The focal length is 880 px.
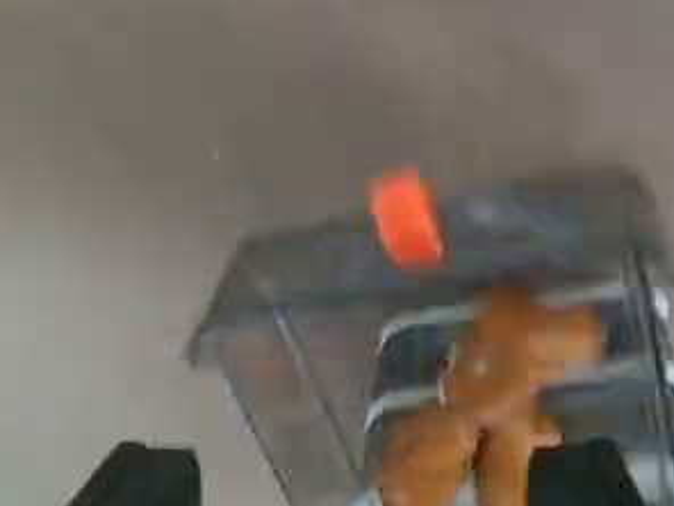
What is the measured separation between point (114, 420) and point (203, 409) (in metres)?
0.05

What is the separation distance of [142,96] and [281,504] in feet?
0.81

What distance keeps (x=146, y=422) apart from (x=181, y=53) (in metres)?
0.21

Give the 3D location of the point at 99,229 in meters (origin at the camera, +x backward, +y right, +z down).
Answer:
(-0.409, -0.106, -0.011)

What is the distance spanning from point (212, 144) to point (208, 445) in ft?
0.60

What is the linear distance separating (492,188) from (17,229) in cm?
21.7

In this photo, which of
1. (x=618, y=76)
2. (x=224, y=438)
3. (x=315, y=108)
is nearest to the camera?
(x=618, y=76)

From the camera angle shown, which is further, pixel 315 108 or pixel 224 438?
pixel 224 438

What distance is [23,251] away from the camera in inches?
16.71

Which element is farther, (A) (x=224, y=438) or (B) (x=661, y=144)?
(A) (x=224, y=438)

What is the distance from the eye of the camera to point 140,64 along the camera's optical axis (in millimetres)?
357

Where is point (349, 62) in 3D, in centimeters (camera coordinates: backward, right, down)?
(-34.2, 0.5, -7.4)

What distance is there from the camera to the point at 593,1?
1.017 feet

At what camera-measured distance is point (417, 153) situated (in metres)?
0.36

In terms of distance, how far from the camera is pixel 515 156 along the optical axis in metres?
0.35

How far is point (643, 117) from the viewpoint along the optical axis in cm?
33.3

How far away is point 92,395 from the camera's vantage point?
47.3cm

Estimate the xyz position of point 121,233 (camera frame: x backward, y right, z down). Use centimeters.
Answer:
(-40.9, -9.6, -0.9)

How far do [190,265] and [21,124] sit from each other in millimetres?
94

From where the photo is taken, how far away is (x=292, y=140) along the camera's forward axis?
1.201 ft

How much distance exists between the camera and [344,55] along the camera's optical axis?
1.115ft

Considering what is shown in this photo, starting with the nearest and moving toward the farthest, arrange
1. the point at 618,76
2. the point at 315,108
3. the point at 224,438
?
the point at 618,76
the point at 315,108
the point at 224,438
